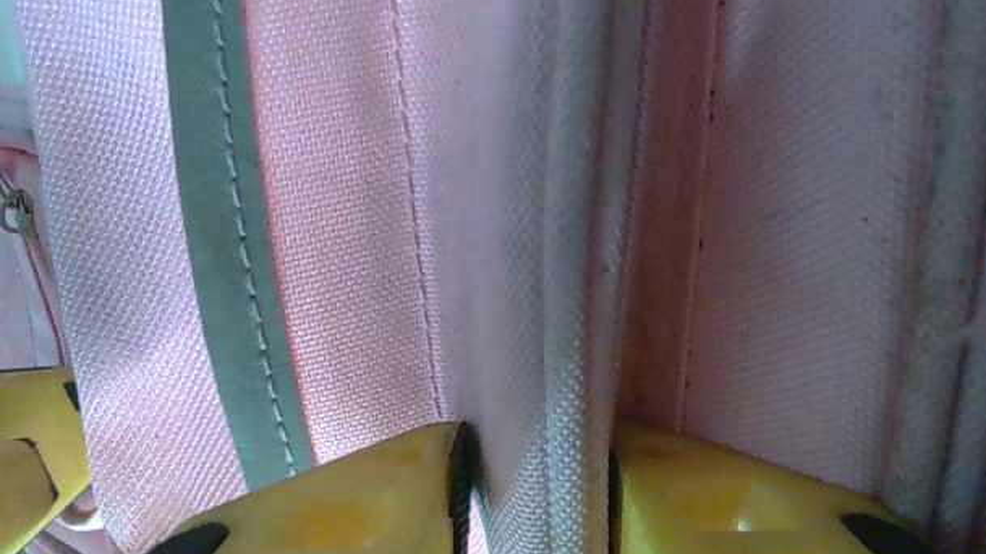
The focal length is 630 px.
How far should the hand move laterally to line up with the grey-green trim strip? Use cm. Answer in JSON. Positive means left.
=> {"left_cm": 4.7}
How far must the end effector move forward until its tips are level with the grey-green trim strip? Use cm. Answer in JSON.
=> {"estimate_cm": 2.2}
